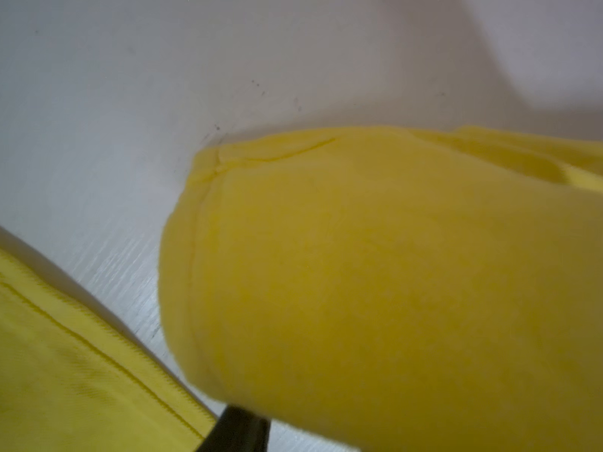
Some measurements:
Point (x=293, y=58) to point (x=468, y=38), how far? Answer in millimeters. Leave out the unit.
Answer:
85
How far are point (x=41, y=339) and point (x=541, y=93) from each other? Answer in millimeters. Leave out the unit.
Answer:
272
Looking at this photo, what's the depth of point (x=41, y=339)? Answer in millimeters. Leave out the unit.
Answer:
126
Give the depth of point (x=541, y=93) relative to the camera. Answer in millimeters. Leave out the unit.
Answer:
124
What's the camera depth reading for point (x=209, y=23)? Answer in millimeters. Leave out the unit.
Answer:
110
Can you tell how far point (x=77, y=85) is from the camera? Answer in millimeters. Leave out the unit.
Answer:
111
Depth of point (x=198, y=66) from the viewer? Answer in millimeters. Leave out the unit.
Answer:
113
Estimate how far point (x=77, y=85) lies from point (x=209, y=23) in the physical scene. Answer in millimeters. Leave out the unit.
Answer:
60
